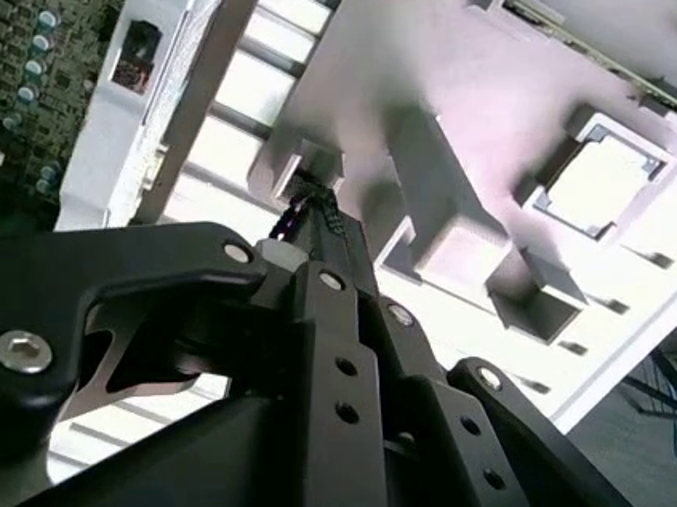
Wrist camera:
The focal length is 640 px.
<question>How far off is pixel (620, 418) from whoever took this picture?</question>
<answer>about 161.1 centimetres</answer>
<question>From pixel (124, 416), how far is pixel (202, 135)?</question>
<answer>about 22.9 centimetres</answer>
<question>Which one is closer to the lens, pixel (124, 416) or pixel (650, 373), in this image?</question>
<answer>pixel (124, 416)</answer>
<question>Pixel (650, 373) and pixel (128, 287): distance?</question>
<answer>about 148.3 centimetres</answer>
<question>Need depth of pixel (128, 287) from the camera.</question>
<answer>about 9.4 centimetres</answer>
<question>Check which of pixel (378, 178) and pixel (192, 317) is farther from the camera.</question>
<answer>pixel (378, 178)</answer>
